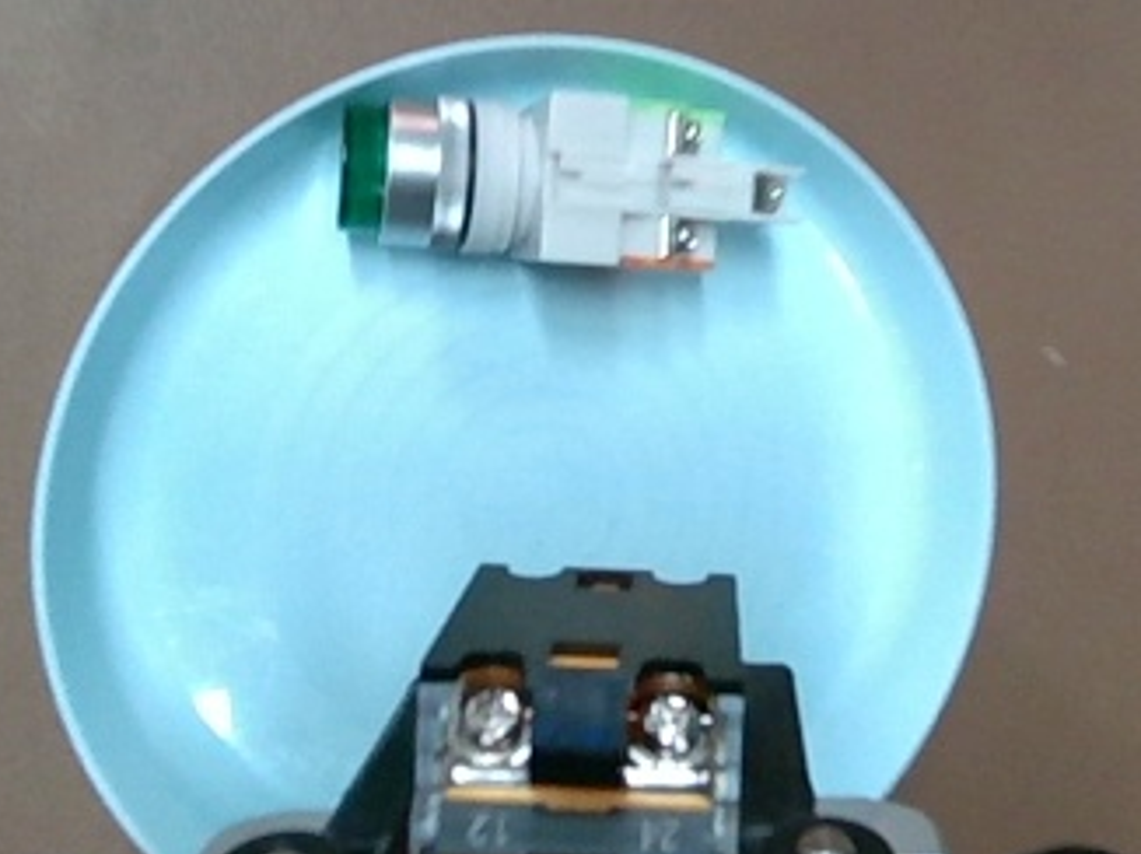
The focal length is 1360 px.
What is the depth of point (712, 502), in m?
0.284
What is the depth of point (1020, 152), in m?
0.305
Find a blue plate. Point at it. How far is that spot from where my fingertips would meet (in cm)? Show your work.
Where the fingertips would meet: at (597, 748), depth ≈ 16.4 cm
Blue plate: at (309, 428), depth ≈ 26.1 cm
Ahead = object depth - fingertip depth = 26.1 - 16.4 = 9.7 cm
Right of the fingertips ≈ -6.1 cm
Down from the fingertips ≈ -2.5 cm
Straight-line distance = √(ahead² + right² + down²) = √(9.7² + (-6.1)² + (-2.5)²) = 11.7 cm
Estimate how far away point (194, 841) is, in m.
0.248
